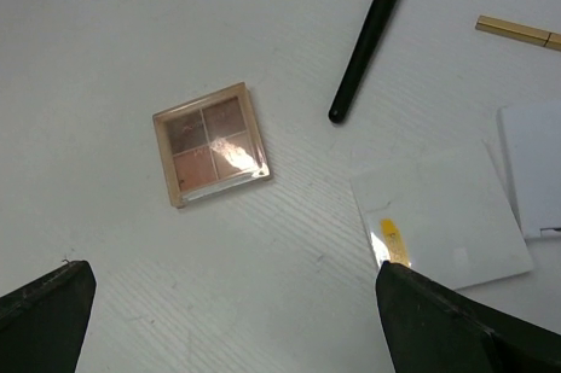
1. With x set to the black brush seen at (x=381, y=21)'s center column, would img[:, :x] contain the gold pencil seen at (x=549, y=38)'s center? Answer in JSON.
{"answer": "no"}
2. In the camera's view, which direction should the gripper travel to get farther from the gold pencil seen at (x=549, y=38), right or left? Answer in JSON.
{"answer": "left"}
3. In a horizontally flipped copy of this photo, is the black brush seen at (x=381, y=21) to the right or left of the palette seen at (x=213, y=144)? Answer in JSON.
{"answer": "left"}
